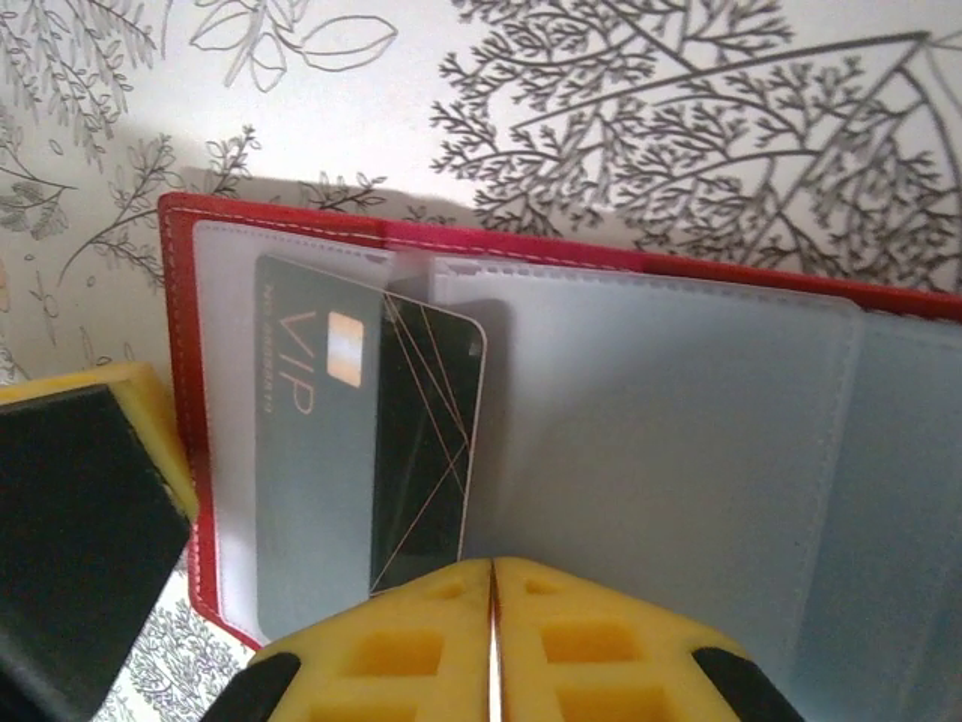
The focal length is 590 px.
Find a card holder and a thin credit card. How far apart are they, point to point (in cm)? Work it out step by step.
Card holder: at (659, 432), depth ~ 8.3 cm
Thin credit card: at (369, 372), depth ~ 10.2 cm
Difference across the image ~ 4.5 cm
Depth difference = 10.2 - 8.3 = 1.9 cm
Distance = sqrt(difference across the image**2 + depth difference**2) = sqrt(4.5**2 + 1.9**2) = 4.9 cm
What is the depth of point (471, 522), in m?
0.103
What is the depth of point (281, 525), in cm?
12.4
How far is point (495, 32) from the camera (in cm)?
8.6
